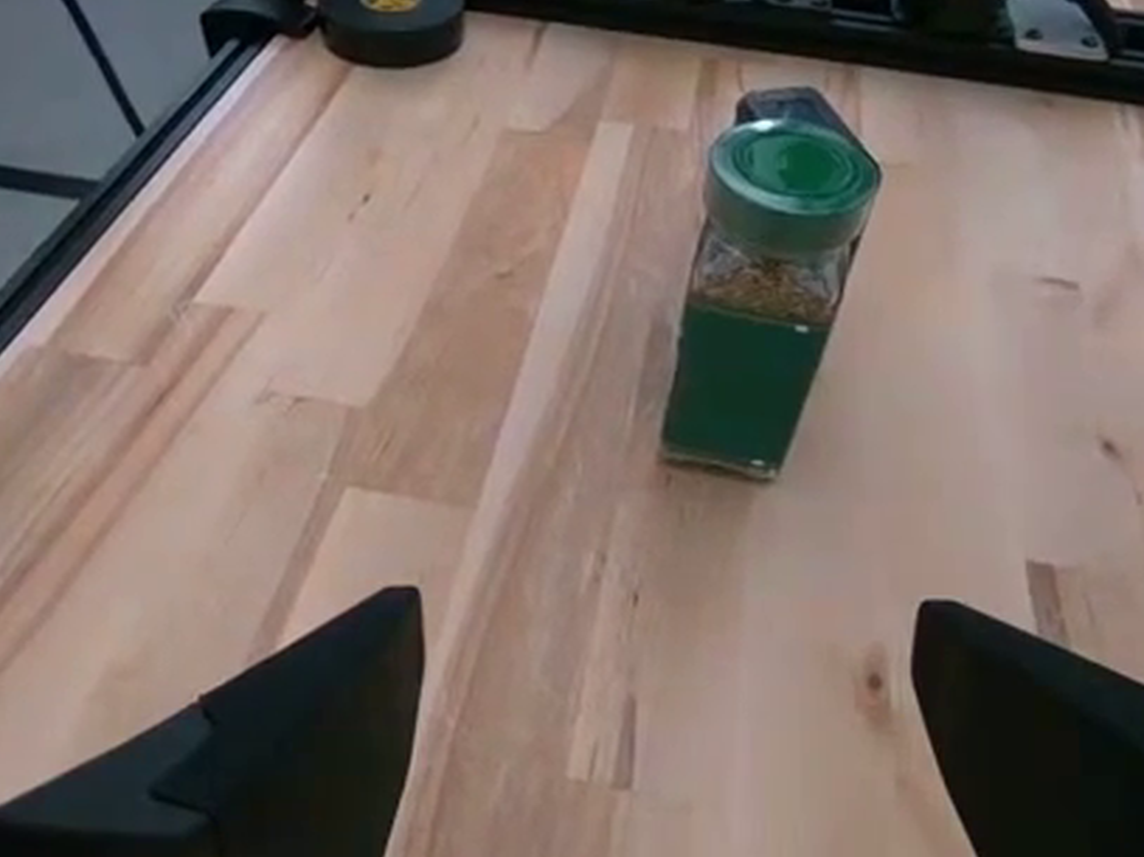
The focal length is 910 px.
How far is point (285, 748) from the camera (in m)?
0.07
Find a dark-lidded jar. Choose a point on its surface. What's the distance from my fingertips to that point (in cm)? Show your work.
Where the fingertips would meet: pixel (675, 634), depth ≈ 10.9 cm
Dark-lidded jar: pixel (794, 175), depth ≈ 23.7 cm
Ahead = object depth - fingertip depth = 23.7 - 10.9 = 12.8 cm
Right of the fingertips ≈ 4.4 cm
Down from the fingertips ≈ -9.8 cm
Distance = √(ahead² + right² + down²) = √(12.8² + 4.4² + (-9.8)²) = 16.7 cm
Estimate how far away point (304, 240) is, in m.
0.38
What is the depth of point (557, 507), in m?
0.30
